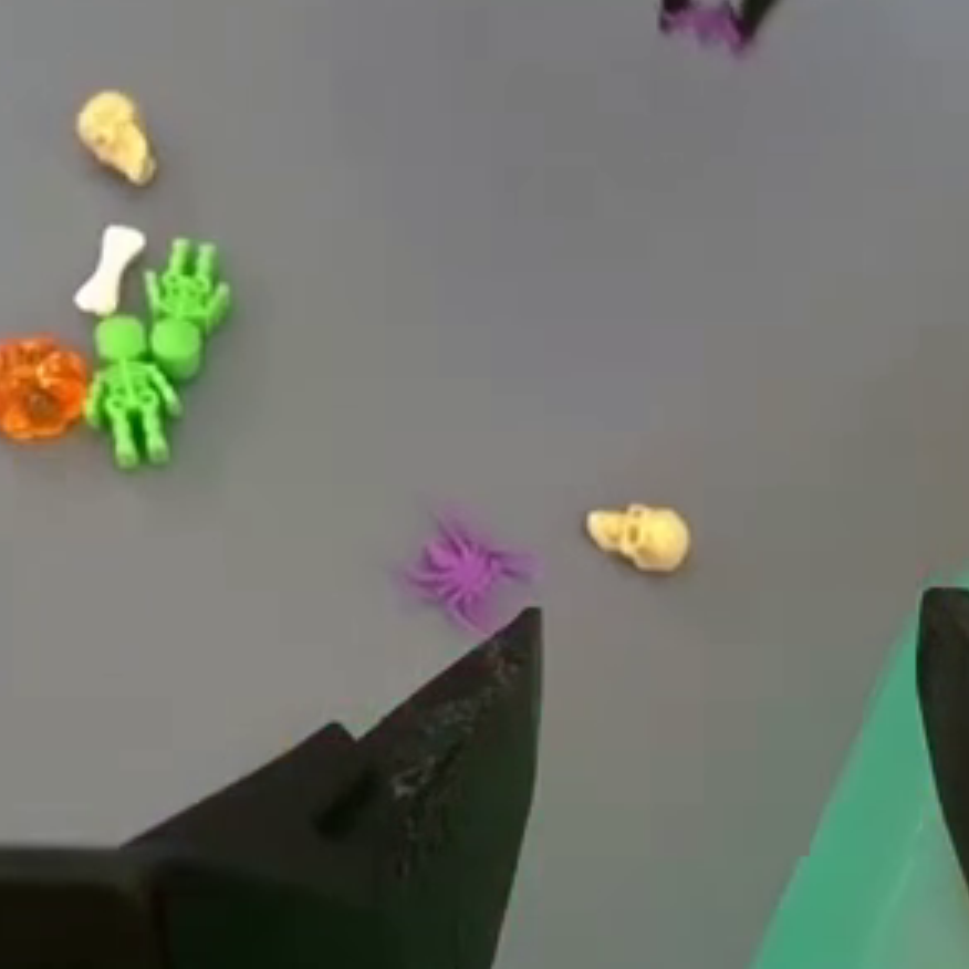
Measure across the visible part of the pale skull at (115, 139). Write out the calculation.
Actual size ≈ 2.5 cm
Edge pixels: (93, 94), (138, 183)
Size in pixels = sqrt((138 - 93)^2 + (183 - 94)^2) = 100 px
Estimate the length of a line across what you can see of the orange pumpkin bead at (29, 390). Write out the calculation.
Actual size ≈ 2.4 cm
Edge pixels: (29, 340), (29, 443)
Size in pixels = 443 - 340 = 103 px
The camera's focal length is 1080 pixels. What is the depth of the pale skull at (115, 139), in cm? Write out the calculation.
Distance = focal length * actual size / size in pixels = 1080 * 2.5 / 100 = 27.0 cm
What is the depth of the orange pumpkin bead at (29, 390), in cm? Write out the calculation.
Distance = focal length * actual size / size in pixels = 1080 * 2.4 / 103 = 25.2 cm
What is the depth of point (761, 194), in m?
0.335
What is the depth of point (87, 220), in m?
0.266
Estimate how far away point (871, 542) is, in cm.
29.2
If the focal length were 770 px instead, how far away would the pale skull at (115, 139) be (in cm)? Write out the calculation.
Distance = focal length * actual size / size in pixels = 770 * 2.5 / 100 = 19.2 cm
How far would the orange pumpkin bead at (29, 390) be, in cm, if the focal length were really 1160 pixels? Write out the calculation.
Distance = focal length * actual size / size in pixels = 1160 * 2.4 / 103 = 27.0 cm
